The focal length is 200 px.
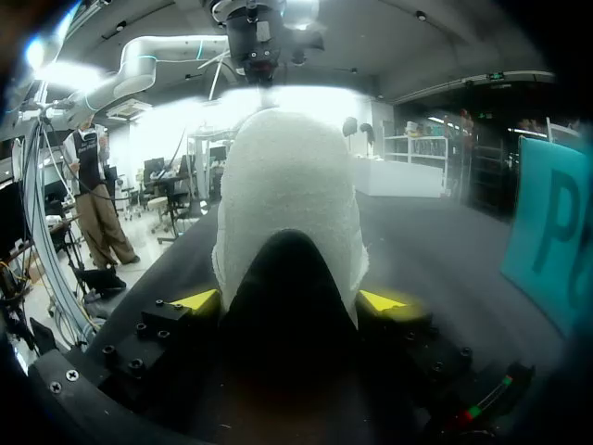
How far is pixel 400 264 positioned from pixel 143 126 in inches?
225.14

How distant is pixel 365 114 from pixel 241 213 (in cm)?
557.1

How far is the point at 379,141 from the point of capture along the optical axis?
455.9cm

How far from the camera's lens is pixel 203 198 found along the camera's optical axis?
207.6 centimetres

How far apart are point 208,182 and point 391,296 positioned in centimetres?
235.6

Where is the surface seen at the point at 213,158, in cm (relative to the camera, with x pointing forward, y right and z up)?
(350.0, -151.7, 131.5)

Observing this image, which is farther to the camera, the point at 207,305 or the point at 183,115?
the point at 183,115

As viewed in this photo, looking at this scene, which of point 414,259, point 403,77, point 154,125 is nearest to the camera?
point 414,259

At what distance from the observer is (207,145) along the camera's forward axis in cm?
201.2

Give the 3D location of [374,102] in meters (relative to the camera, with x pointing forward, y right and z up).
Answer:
(4.226, 2.301, 3.341)

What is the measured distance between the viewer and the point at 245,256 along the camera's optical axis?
81mm

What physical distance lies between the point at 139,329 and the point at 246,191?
7.4cm

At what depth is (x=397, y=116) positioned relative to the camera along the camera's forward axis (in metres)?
4.309

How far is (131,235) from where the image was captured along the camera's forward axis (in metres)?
2.262

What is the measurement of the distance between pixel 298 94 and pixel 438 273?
5035 millimetres

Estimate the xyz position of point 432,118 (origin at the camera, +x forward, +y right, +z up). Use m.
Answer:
(3.315, 3.468, 2.608)

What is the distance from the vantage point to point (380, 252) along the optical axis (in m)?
0.201

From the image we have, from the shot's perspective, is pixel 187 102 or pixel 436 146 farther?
pixel 187 102

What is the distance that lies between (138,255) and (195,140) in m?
1.432

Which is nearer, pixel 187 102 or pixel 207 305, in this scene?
pixel 207 305

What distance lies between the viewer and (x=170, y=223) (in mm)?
2667

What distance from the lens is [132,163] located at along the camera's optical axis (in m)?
3.584

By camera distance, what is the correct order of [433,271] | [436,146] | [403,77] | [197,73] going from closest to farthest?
[433,271], [436,146], [403,77], [197,73]
